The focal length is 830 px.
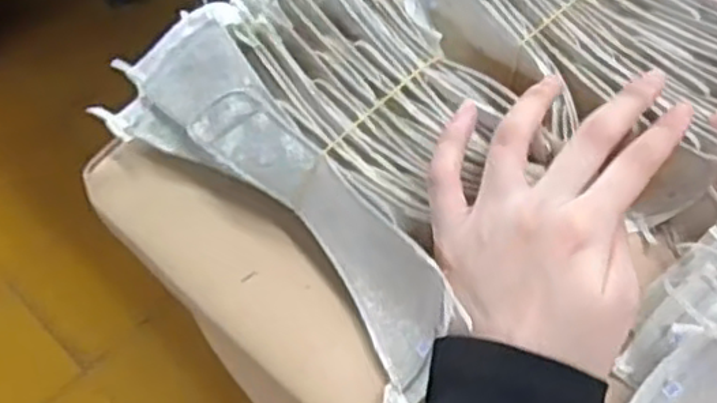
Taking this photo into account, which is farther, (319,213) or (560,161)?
(319,213)

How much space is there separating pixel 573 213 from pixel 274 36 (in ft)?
0.584

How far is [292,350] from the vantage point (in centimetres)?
39.4

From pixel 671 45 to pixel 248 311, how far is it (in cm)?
24.1

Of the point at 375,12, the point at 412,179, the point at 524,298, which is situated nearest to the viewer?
the point at 524,298

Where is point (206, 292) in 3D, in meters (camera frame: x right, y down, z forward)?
(-0.067, 0.041, 0.412)

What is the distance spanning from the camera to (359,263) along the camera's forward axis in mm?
389

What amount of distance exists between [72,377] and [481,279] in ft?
3.202

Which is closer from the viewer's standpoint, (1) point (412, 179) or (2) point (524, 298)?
(2) point (524, 298)

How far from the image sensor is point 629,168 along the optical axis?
330mm

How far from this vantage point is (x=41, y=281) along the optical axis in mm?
1263

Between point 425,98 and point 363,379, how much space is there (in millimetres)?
132

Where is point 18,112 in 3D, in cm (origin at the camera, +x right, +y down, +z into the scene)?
(-49.8, -14.0, 138.7)

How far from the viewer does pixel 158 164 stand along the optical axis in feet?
1.474

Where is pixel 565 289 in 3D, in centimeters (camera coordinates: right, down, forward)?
(8.1, 3.5, 32.0)

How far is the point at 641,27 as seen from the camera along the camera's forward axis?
0.405 m

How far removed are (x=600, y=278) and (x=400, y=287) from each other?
9.5cm

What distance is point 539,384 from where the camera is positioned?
322 millimetres

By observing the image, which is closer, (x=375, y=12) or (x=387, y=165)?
(x=387, y=165)

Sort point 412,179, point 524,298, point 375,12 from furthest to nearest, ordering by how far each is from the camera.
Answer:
1. point 375,12
2. point 412,179
3. point 524,298

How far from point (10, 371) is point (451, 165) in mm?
1005

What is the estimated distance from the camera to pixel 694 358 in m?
0.334

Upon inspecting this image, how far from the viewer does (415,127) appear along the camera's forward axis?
39.5 cm
